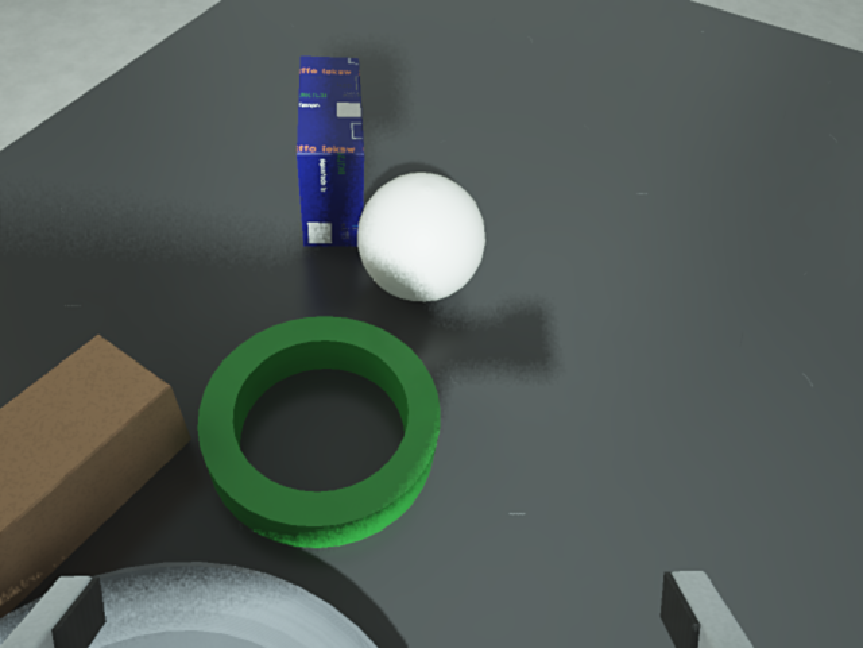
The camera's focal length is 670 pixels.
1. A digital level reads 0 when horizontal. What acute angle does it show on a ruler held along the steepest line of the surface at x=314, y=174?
approx. 90 deg
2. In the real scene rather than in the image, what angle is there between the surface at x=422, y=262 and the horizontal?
approx. 65 deg
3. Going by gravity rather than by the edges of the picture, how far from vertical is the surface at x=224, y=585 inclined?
approx. 46 deg
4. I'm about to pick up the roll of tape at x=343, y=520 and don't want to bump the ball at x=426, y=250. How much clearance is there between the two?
approx. 25 mm
